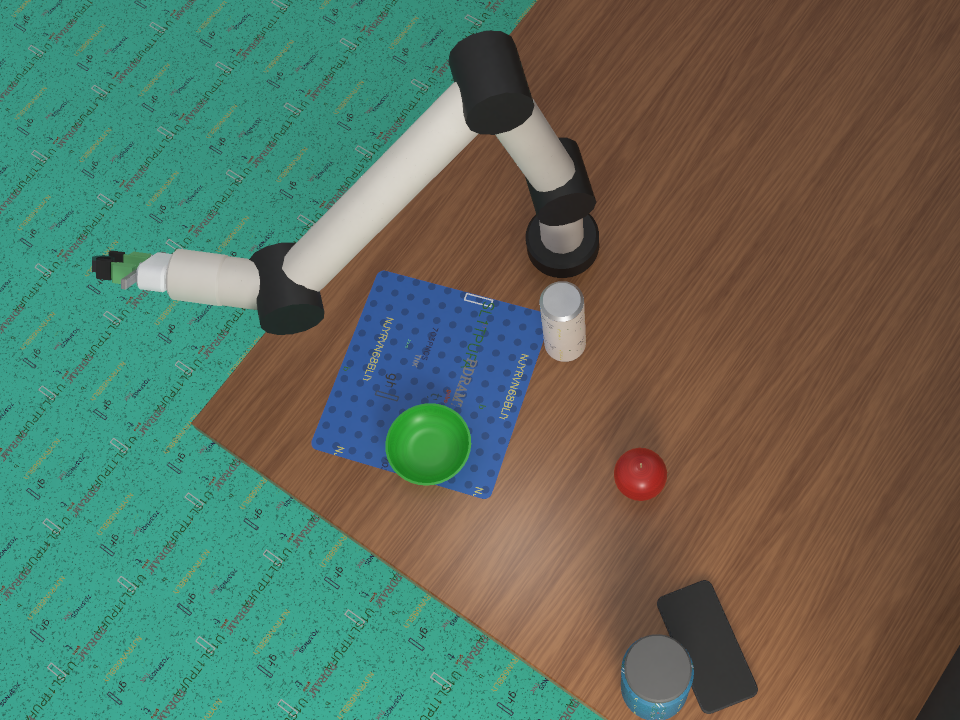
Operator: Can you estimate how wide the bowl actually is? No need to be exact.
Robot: 0.1 m
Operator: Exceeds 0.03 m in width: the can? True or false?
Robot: true
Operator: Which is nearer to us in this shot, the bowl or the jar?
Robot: the jar
